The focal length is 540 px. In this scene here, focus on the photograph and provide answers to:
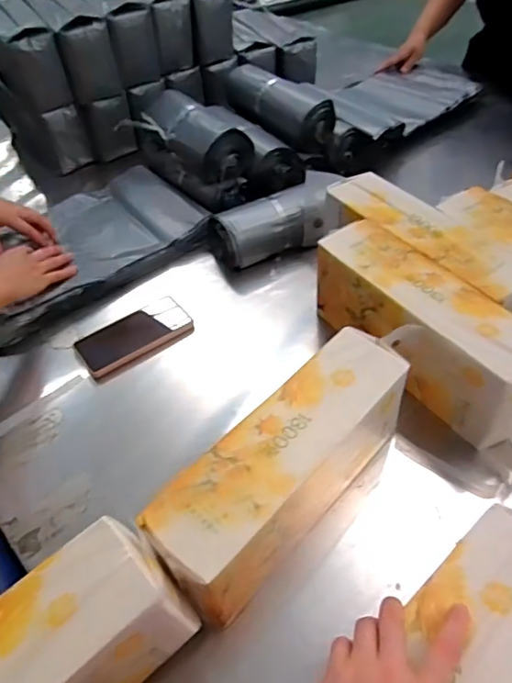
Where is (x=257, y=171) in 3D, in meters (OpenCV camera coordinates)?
(0.002, -0.295, 0.943)

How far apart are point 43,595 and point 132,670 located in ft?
0.31

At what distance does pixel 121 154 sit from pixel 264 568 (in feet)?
3.04

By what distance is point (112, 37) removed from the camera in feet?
3.30

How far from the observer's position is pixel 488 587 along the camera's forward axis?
0.41 m

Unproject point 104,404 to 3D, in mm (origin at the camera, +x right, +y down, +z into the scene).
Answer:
(-197, 82, 706)

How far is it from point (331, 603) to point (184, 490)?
0.20 m

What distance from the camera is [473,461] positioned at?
646 mm

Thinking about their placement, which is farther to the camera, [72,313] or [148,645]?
[72,313]

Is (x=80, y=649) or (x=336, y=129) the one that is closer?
(x=80, y=649)

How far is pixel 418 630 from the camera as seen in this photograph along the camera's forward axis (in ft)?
1.30

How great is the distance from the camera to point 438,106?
1139mm

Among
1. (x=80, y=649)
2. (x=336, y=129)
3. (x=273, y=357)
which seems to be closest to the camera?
(x=80, y=649)

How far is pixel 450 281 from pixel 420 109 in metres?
0.65

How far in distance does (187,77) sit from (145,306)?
2.061 feet

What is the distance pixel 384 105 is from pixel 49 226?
0.75m

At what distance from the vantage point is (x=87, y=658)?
385 mm

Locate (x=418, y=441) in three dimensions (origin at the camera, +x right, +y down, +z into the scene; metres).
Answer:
(0.206, 0.126, 0.687)

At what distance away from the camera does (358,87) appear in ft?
4.23

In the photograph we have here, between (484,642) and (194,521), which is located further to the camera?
(194,521)

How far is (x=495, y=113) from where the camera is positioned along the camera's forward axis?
121.7 cm

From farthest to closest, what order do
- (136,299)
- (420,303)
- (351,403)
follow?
(136,299), (420,303), (351,403)

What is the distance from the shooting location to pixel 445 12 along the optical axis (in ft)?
4.38
